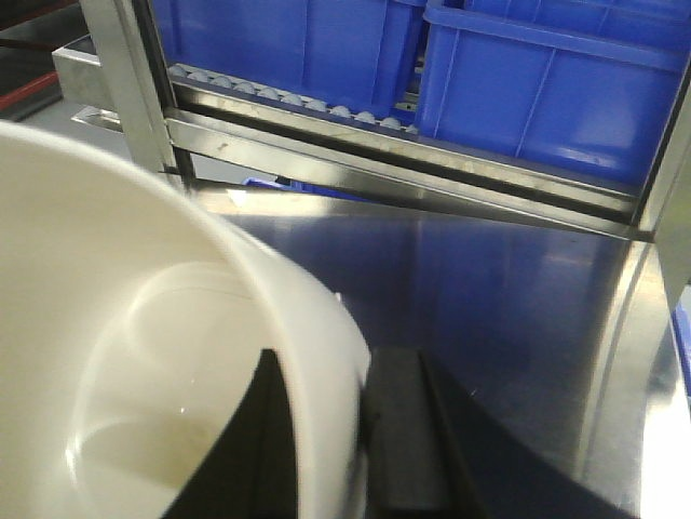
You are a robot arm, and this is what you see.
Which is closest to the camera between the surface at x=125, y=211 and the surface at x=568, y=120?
the surface at x=125, y=211

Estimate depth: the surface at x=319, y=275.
approximately 509 mm

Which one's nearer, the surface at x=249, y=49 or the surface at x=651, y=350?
the surface at x=651, y=350

